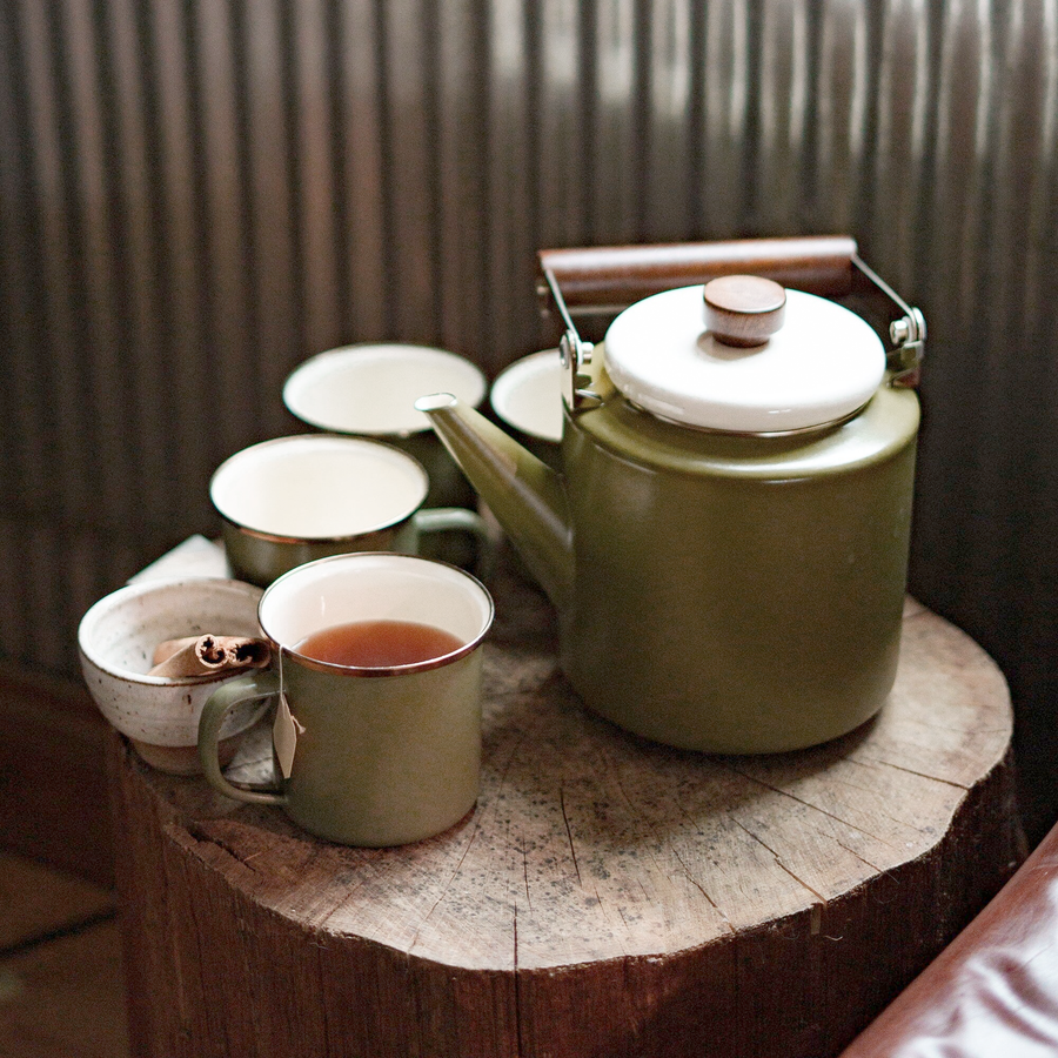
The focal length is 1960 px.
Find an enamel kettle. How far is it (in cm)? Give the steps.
Position in the image: (720, 490)
Edge pixels: (705, 243), (734, 751)
Size in the image = √((734 − 705)² + (751 − 243)²) = 509 px
Real size ≈ 20.8 cm
Depth = focal length × real size ÷ size in the image = 1960 × 20.8 ÷ 509 = 80.1 cm
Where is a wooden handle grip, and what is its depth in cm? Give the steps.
Position in the image: (697, 266)
Edge pixels: (542, 273), (852, 256)
Size in the image = √((852 − 542)² + (273 − 256)²) = 310 px
Real size ≈ 14.1 cm
Depth = focal length × real size ÷ size in the image = 1960 × 14.1 ÷ 310 = 89.1 cm
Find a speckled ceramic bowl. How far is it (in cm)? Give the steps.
Position in the image: (132, 655)
Edge pixels: (148, 763), (176, 580)
Size in the image = √((176 − 148)² + (763 − 580)²) = 185 px
Real size ≈ 8.0 cm
Depth = focal length × real size ÷ size in the image = 1960 × 8.0 ÷ 185 = 84.8 cm
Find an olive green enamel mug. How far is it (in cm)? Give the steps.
Position in the image: (366, 697)
Edge pixels: (337, 841), (396, 556)
Size in the image = √((396 − 337)² + (841 − 556)²) = 291 px
Real size ≈ 11.6 cm
Depth = focal length × real size ÷ size in the image = 1960 × 11.6 ÷ 291 = 78.1 cm
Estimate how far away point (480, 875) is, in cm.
78.3
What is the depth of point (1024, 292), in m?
1.03
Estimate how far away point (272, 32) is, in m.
1.09
